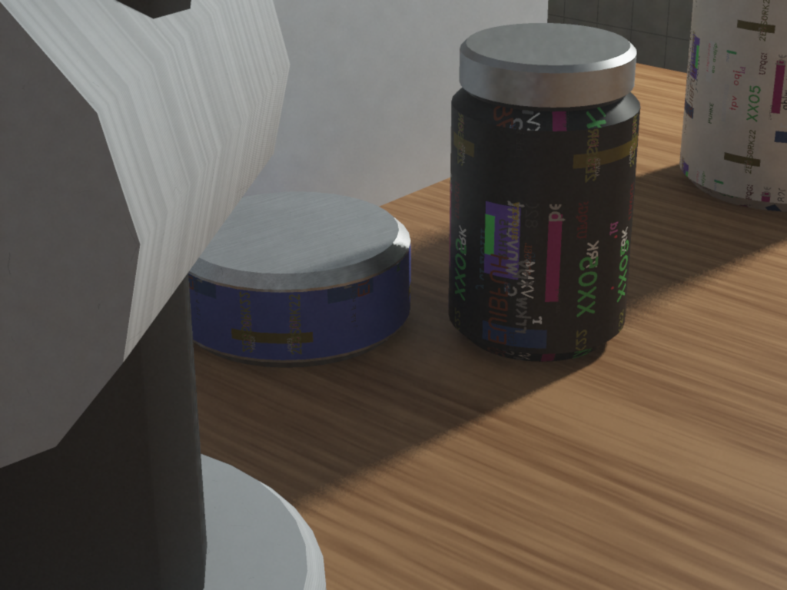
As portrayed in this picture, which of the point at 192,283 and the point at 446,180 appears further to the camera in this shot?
the point at 446,180

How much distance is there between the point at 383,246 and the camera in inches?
19.35

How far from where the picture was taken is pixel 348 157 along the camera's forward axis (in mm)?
598

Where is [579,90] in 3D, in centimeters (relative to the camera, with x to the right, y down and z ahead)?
(5.8, -6.4, 44.6)

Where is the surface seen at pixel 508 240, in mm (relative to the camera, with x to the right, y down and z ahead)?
(38, -18, 467)

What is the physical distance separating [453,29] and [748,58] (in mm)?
128

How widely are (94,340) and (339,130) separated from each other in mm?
368

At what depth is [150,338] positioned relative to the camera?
0.901 ft

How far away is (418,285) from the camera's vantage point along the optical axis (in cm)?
54.7

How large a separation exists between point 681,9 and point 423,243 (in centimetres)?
69.9

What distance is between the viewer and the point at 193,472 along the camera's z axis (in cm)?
30.1

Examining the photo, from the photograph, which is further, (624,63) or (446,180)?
(446,180)

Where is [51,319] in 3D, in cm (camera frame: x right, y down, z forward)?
(-5.5, 0.4, 23.0)

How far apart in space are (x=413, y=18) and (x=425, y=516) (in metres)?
0.272

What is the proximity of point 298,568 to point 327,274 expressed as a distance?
16.6 centimetres

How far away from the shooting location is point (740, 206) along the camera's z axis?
0.622m

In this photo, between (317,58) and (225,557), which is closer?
(225,557)

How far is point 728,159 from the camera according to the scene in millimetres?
612

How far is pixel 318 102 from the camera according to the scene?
1.887 ft

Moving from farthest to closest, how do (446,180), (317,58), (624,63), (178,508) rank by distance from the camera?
1. (446,180)
2. (317,58)
3. (624,63)
4. (178,508)

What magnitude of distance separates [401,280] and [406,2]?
6.17 inches

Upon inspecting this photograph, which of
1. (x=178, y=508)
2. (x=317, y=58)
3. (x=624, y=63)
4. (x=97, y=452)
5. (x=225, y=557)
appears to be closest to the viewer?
(x=97, y=452)

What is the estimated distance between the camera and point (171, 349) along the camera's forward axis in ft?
0.931
